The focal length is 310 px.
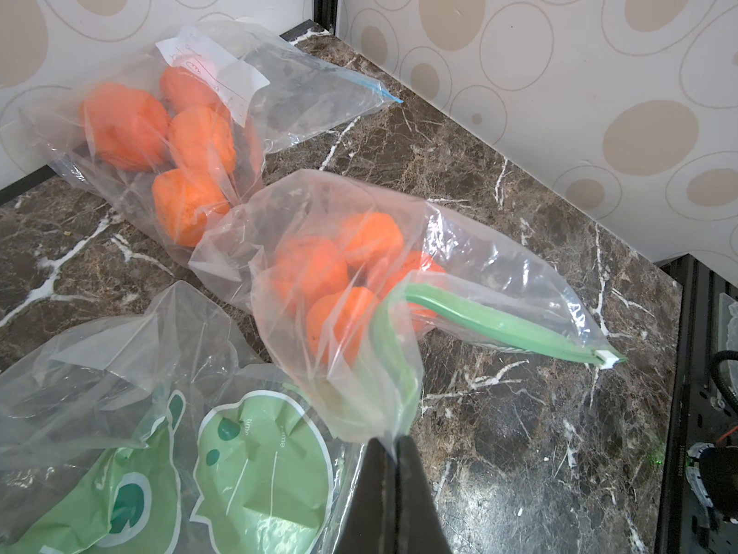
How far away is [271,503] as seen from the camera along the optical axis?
0.199 meters

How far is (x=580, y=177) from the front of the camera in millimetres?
496

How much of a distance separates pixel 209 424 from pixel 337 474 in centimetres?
9.7

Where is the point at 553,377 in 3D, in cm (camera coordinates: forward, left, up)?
(34.6, -21.5, -10.9)

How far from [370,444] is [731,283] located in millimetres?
700

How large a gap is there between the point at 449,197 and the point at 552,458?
1.027ft

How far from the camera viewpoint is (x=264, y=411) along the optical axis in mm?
225

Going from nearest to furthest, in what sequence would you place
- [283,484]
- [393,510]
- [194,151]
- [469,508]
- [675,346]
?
1. [393,510]
2. [283,484]
3. [469,508]
4. [194,151]
5. [675,346]

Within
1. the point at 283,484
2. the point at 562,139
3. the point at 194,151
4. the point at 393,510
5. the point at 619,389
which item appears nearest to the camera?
the point at 393,510

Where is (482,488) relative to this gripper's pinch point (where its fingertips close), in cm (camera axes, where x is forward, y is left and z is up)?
(19.4, -10.2, -13.8)

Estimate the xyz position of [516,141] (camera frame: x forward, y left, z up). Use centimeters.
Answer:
(52.1, -25.8, 22.1)

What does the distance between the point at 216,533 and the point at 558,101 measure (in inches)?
23.62

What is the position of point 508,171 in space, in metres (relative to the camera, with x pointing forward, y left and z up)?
(0.467, -0.218, 0.155)

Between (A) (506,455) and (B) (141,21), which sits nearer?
(A) (506,455)

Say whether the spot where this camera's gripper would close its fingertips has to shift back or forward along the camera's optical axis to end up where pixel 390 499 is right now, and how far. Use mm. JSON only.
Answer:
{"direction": "back", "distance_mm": 24}

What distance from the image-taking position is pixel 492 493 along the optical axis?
11.38 inches

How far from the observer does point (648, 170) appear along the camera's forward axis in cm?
43.3

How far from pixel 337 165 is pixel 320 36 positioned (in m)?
0.253

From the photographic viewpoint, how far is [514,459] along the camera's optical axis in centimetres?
30.4

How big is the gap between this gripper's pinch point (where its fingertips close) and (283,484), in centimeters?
14.8

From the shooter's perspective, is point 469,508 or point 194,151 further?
point 194,151

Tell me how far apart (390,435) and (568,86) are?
533mm

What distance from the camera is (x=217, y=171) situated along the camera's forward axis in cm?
30.2

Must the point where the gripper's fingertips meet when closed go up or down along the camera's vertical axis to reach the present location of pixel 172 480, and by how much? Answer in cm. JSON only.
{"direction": "down", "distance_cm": 8.2}

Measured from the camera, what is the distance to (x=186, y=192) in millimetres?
285

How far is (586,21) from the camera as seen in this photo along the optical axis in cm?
37.1

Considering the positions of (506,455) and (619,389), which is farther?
(619,389)
